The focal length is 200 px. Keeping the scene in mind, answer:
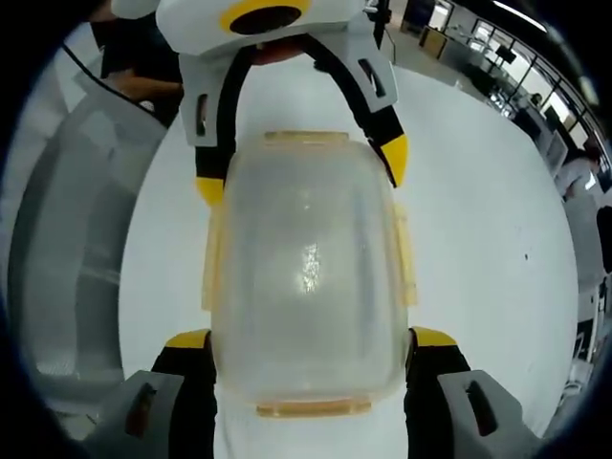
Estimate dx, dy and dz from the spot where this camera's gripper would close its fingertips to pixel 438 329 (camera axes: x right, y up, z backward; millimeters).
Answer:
(118, -40, -29)

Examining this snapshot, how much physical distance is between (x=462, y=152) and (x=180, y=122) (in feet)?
1.537

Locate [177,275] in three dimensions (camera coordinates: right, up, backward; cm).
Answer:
(-13.1, -4.0, -16.6)

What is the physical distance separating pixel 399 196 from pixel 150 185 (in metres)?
0.310

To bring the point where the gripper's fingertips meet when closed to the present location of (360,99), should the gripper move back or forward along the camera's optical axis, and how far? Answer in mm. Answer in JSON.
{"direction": "back", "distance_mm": 31}

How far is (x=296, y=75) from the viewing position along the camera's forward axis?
291 millimetres

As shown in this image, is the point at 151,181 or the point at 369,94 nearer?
the point at 369,94

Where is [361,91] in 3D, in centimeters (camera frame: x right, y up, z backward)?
(2.9, 8.0, -8.9)

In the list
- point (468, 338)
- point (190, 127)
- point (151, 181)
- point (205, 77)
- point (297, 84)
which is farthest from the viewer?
point (297, 84)

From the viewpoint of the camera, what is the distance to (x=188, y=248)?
176 millimetres

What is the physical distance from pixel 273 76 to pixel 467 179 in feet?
1.228

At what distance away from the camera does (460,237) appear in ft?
0.626

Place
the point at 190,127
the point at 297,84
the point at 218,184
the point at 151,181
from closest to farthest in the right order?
1. the point at 190,127
2. the point at 218,184
3. the point at 151,181
4. the point at 297,84

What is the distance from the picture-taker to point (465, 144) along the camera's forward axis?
25.3 centimetres

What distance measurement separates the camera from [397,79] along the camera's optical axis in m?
0.312

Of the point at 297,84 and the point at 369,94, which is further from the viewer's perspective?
the point at 297,84

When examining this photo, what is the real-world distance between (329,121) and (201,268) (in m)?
0.234

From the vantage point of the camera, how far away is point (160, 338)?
0.142 metres

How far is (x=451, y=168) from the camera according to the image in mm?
227

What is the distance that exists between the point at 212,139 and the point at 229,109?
0.82 inches

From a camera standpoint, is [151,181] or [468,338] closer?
[468,338]

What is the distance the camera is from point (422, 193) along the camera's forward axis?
20.7cm

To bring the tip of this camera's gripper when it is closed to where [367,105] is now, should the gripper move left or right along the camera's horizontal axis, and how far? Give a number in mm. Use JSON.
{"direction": "right", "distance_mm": 22}

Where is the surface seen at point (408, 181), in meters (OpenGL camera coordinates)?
(0.117, 0.063, -0.212)

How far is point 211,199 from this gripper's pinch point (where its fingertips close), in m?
0.119

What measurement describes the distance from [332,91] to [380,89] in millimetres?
239

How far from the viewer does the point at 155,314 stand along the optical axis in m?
0.150
